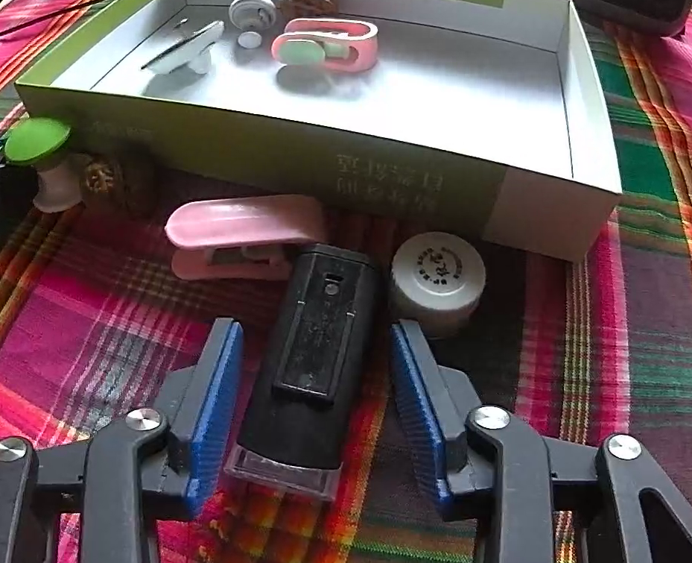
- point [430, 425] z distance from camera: 0.081 m
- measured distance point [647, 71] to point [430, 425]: 0.261 m
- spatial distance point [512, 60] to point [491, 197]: 0.126 m
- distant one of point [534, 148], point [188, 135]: point [534, 148]
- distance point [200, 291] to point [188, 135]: 0.055 m
